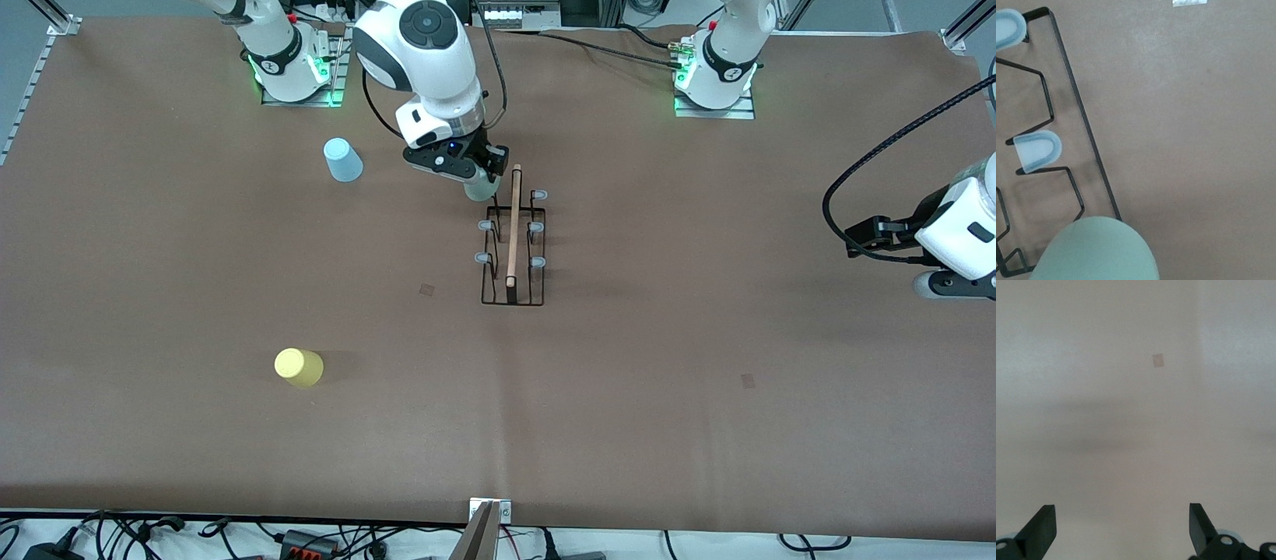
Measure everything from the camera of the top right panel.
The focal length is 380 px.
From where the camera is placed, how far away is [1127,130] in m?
0.35

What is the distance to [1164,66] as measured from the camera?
0.35 meters

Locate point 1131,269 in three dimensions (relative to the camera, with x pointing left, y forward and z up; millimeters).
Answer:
(2, 151, -53)

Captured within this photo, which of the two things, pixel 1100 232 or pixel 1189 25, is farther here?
pixel 1189 25

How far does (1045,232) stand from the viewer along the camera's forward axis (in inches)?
14.35

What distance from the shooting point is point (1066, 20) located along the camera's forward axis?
0.35 metres

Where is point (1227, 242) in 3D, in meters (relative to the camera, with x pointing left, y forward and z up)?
(-0.087, 0.357, -0.098)

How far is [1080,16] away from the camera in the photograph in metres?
0.35

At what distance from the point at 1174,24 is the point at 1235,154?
0.421 feet

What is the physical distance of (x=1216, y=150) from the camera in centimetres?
35.2

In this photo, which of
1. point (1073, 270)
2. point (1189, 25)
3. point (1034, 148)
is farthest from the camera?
point (1189, 25)

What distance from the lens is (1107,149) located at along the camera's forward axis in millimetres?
356

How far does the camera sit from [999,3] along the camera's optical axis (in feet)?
1.15

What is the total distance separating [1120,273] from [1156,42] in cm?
24.8

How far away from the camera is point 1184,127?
13.83 inches

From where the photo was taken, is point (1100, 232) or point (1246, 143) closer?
point (1100, 232)

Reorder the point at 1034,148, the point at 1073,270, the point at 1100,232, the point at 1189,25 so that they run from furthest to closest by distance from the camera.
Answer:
the point at 1189,25 > the point at 1034,148 > the point at 1100,232 > the point at 1073,270

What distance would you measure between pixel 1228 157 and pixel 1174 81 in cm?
8.5

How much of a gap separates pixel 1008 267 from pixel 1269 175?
27.2cm

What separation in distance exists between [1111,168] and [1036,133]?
155mm

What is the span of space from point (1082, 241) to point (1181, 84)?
8.30 inches

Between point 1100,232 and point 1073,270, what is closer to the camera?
point 1073,270

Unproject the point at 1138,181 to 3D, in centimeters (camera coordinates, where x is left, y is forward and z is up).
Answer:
(-0.2, 35.7, -3.9)
